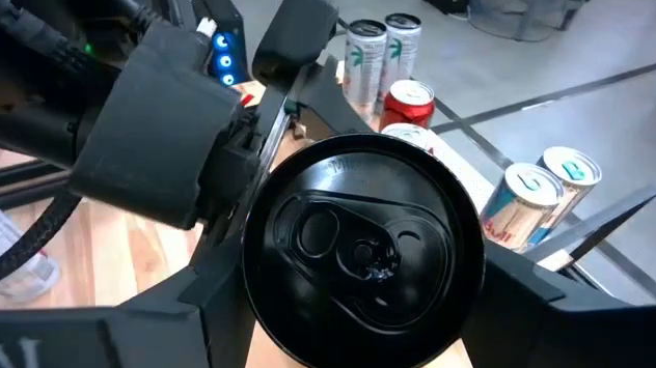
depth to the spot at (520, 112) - 2.1 metres
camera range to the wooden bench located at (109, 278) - 0.4 metres
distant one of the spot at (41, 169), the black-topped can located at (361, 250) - The spot at (41, 169)
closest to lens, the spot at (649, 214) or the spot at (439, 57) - The spot at (649, 214)
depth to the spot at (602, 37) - 2.9 metres
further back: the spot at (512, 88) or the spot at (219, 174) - The spot at (512, 88)
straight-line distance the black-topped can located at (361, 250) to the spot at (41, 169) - 0.6 metres
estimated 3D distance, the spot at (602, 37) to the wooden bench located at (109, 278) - 3.9 metres
